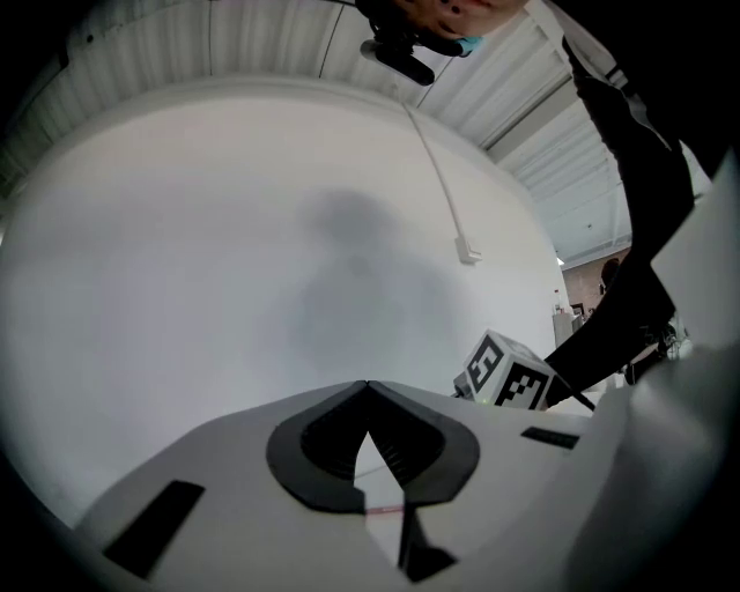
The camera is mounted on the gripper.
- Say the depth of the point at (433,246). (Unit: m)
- 0.518m
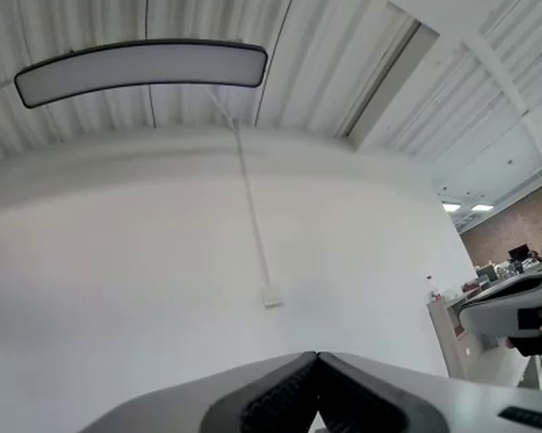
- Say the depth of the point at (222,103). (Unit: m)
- 1.386m
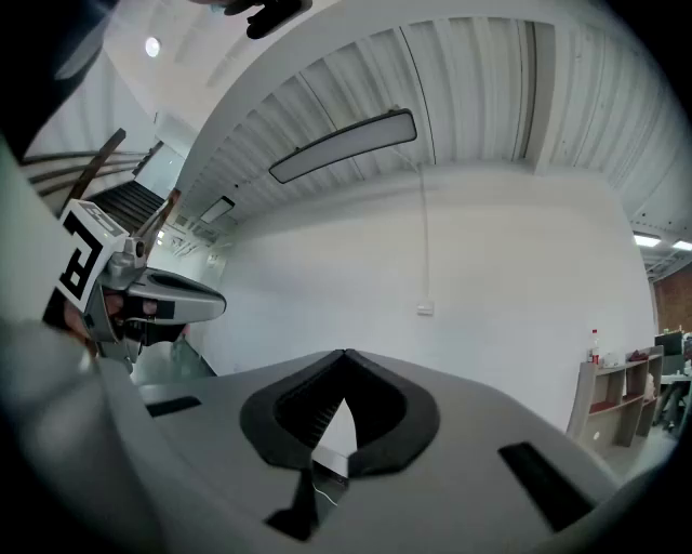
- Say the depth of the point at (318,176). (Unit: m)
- 1.674m
